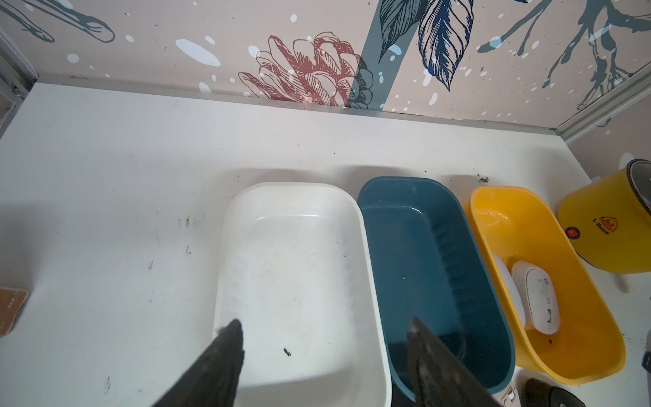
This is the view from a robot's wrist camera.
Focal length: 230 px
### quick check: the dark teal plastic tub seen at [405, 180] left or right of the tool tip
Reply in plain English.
The dark teal plastic tub seen at [405, 180] lies to the gripper's right.

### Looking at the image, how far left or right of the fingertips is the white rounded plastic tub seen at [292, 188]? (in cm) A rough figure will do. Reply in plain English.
The off-center distance of the white rounded plastic tub seen at [292, 188] from the gripper centerline is 4 centimetres left.

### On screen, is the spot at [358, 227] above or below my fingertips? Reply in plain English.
In the image, the spot at [358, 227] is above the fingertips.

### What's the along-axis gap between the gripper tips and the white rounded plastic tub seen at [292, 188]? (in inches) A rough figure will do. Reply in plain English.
Looking down the gripper's axis, the fingertips are behind the white rounded plastic tub seen at [292, 188] by 8 inches.

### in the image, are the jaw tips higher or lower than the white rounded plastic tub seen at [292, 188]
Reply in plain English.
The jaw tips are lower in the image.

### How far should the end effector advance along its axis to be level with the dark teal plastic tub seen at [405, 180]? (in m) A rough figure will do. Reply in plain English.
Counting only the direction the gripper points, the dark teal plastic tub seen at [405, 180] is ahead of the jaw tips by 0.25 metres.

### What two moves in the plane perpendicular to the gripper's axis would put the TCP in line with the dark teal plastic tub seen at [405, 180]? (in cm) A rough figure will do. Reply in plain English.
To line the gripper up with the dark teal plastic tub seen at [405, 180] in its own frame, it should move 12 centimetres right and 4 centimetres down.

